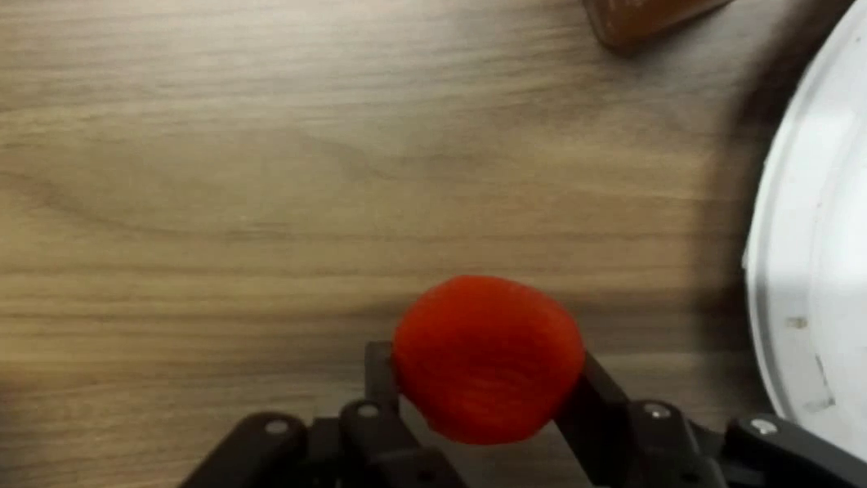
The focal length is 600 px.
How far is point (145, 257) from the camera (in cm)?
19.8
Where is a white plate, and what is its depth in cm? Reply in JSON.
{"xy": [816, 248], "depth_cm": 16.5}
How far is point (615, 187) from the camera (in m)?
0.179
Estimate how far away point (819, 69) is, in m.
0.149
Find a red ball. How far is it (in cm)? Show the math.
Pixel: (489, 352)
Endpoints: (408, 311), (559, 406)
Apparent span = √((559 - 408)² + (406 - 311)²) = 178 px
True span ≈ 4.3 cm
Depth = focal length · true span / apparent span = 600 · 4.3 / 178 = 14.5 cm
